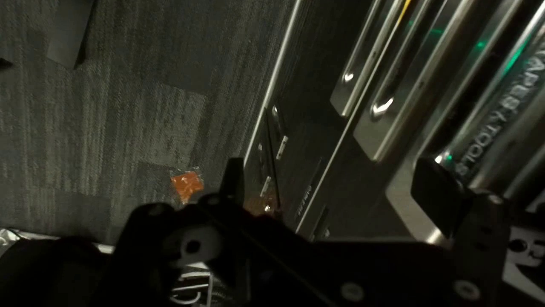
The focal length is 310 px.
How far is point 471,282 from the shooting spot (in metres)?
0.069

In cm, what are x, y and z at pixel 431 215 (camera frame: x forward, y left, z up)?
(14.5, -7.3, -2.8)

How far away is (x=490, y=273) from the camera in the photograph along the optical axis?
2.85 inches

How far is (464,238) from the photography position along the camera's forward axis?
88mm

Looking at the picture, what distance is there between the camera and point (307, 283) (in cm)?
7.2

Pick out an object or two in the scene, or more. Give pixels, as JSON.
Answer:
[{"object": "orange packet", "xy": [187, 186]}]

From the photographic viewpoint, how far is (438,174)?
0.456ft

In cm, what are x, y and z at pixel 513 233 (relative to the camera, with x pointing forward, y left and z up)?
(11.3, -8.6, -2.8)

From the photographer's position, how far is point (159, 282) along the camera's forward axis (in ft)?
0.271

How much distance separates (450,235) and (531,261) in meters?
0.027

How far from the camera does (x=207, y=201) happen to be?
11.3 centimetres

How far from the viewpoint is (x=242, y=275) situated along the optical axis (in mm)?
100
